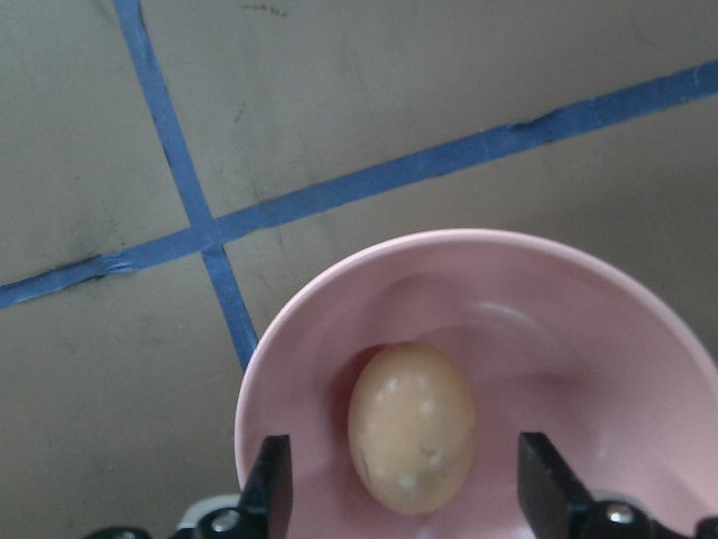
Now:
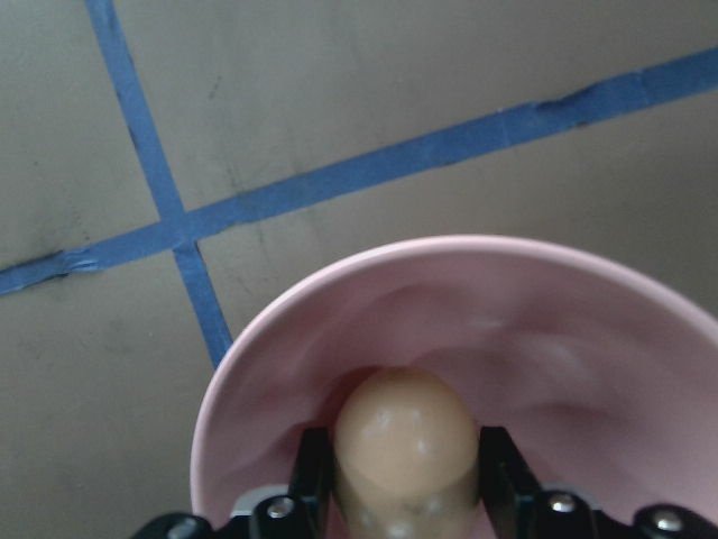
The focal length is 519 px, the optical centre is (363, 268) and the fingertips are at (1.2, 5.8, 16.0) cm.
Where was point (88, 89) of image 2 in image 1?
[126, 113]
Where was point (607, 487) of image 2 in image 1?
[579, 444]
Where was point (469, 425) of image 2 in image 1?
[467, 390]
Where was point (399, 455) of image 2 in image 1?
[408, 419]
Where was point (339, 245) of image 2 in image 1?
[348, 245]
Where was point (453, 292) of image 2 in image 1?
[447, 281]
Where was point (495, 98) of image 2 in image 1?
[477, 120]
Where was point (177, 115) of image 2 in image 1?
[207, 135]
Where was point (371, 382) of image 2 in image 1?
[382, 355]
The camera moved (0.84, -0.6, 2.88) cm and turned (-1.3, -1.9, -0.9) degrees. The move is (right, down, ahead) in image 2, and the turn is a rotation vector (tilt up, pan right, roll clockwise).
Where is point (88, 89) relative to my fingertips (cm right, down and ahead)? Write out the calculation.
Match in image 1: (126, 113)
Lens distortion: small
Corrected for the turn = (126, 113) rotated by (1.3, 1.9, 0.9) degrees = (147, 99)
Disparity in x = 147 - 88 = 59 px
Pixels from centre = 147 - 363 = -216 px
Depth = (focal length × move right - pixels from centre × move ahead) / disparity = (519 × 0.84 - (-216) × 2.88) / 59 = (435.96 - (-622.08)) / 59 = 1058.04 / 59 = 17.9 cm
Right of the camera = (x - centre x) × depth / focal length = (88 - 363) × 17.9 / 519 = -9.5 cm
Down from the camera = (y - centre y) × depth / focal length = (89 - 268) × 17.9 / 519 = -6.2 cm
From the fingertips = (right, down, depth) - fingertips = (-9.5, -6.2, 17.9) - (1.2, 5.8, 16.0) = (-10.7, -12.0, 1.9) cm
Between the fingers? no
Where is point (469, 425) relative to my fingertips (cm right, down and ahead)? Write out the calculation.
Match in image 1: (467, 390)
Lens distortion: small
Corrected for the turn = (467, 390) rotated by (1.3, 1.9, 0.9) degrees = (483, 380)
Disparity in y = 380 - 425 = -45 px
Pixels from centre = 380 - 268 = 112 px
Depth = (focal length × move down - pixels from centre × move ahead) / disparity = (519 × (-0.6) - 112 × 2.88) / (-45) = (-311.4 - 322.56) / (-45) = -633.96 / (-45) = 14.1 cm
Right of the camera = (x - centre x) × depth / focal length = (469 - 363) × 14.1 / 519 = 2.9 cm
Down from the camera = (y - centre y) × depth / focal length = (425 - 268) × 14.1 / 519 = 4.3 cm
From the fingertips = (right, down, depth) - fingertips = (2.9, 4.3, 14.1) - (1.2, 5.8, 16.0) = (1.7, -1.5, -1.9) cm
Between the fingers? maybe
